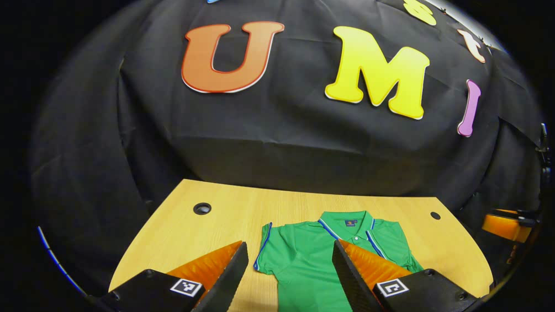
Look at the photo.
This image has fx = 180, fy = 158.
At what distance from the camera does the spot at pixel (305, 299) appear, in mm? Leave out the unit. 208
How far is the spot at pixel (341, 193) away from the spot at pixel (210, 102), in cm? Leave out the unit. 54.9
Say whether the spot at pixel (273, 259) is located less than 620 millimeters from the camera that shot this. yes
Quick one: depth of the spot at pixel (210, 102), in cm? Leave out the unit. 47.4
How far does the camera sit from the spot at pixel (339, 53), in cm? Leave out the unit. 40.2
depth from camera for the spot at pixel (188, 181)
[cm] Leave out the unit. 57.1
